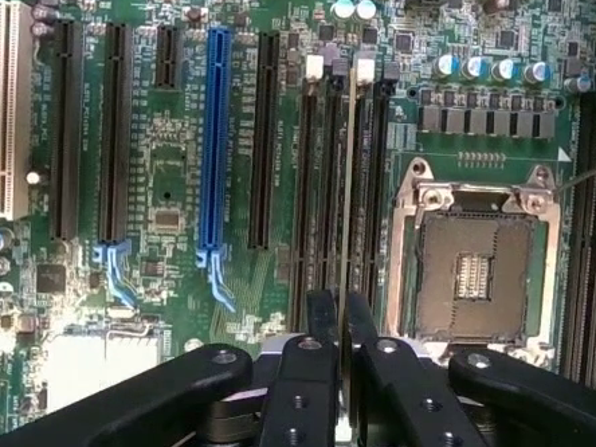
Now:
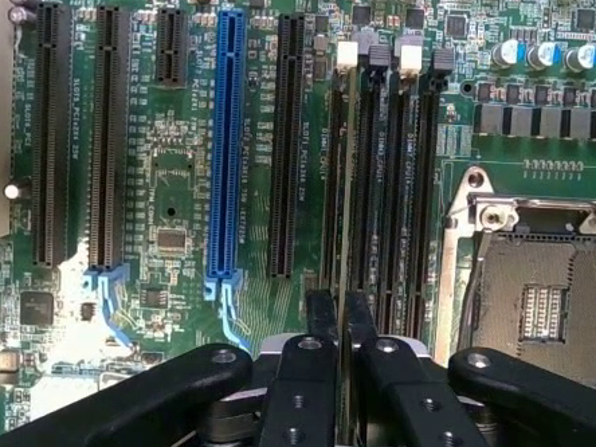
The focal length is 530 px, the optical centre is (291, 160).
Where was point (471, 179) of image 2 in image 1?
[415, 167]
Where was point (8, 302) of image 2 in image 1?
[26, 273]
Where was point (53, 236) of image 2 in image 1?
[67, 216]
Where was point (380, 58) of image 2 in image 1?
[341, 69]
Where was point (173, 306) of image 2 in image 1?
[169, 275]
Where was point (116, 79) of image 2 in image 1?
[122, 84]
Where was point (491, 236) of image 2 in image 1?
[432, 214]
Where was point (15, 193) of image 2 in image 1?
[36, 179]
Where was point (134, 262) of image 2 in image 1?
[135, 238]
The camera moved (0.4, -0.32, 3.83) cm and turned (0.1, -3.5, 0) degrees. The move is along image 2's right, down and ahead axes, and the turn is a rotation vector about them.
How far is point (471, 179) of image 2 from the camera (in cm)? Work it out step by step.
In image 1: (415, 167)
Lens distortion: small
Without the rotation = (415, 167) rotated by (-0.1, 3.5, 0) degrees = (450, 168)
Disparity in x = 450 - 471 = -21 px
Pixels from centre = 450 - 291 = 159 px
Depth = (focal length * move right - pixels from centre * move ahead) / disparity = (530 * 0.4 - 159 * 3.83) / (-21) = (212 - 608.97) / (-21) = -396.97 / (-21) = 18.9 cm
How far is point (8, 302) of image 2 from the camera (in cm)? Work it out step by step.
In image 1: (26, 273)
Lens distortion: small
Without the rotation = (26, 273) rotated by (-0.1, 3.5, 0) degrees = (65, 271)
Disparity in x = 65 - 8 = 57 px
Pixels from centre = 65 - 291 = -226 px
Depth = (focal length * move right - pixels from centre * move ahead) / disparity = (530 * 0.4 - (-226) * 3.83) / 57 = (212 - (-865.58)) / 57 = 1077.58 / 57 = 18.9 cm
